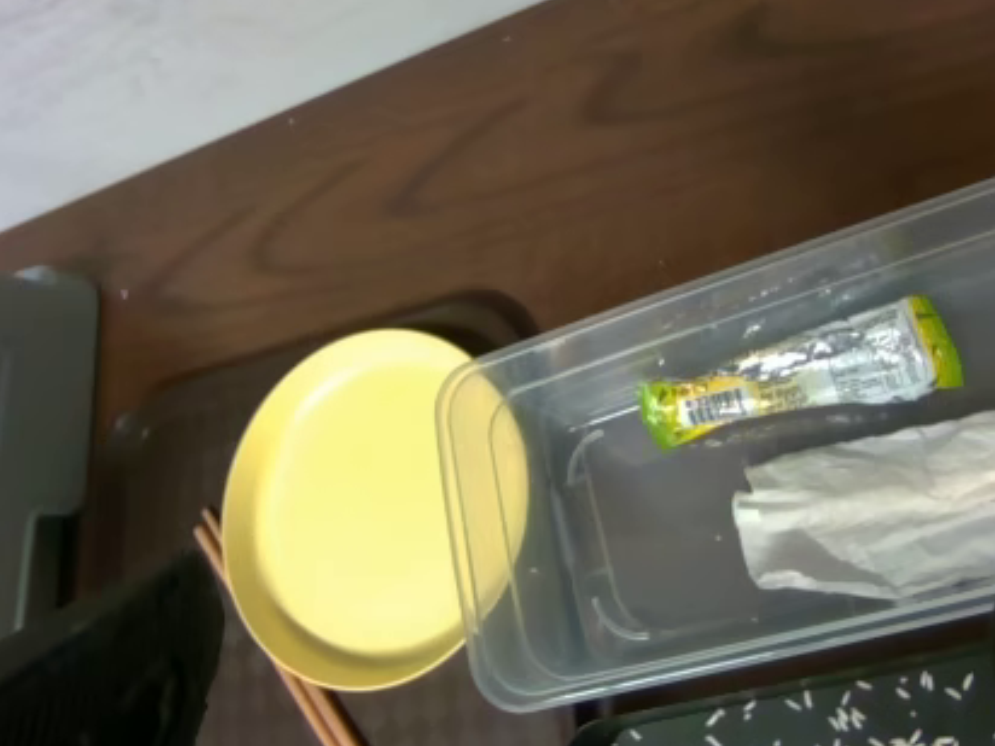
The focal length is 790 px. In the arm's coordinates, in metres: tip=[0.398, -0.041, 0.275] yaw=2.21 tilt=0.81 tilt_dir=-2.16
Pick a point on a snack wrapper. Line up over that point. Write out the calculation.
Snack wrapper: at (803, 373)
Going straight down, the gripper lands at: (810, 606)
Error right in the image ~ 0.007 m
Error up in the image ~ 0.095 m
Image right, in the arm's axes = (cos(yaw), sin(yaw)) = (cos(2.21), sin(2.21)) = (-0.597, 0.803)
Image up, in the arm's axes = (-sin(yaw), cos(yaw)) = (-0.803, -0.597)
Move = error right * image right + error up * image up = 0.007 * (-0.597, 0.803) + 0.095 * (-0.803, -0.597) = (-0.080, -0.051) m
Goal = tip + move = (0.398, -0.041) + (-0.080, -0.051) = (0.318, -0.092) m
Distance to move = sqrt((-0.080)**2 + (-0.051)**2) = 0.095 m
Lined up before the move (within 0.02 m)? 0.095 >= 0.02, so no
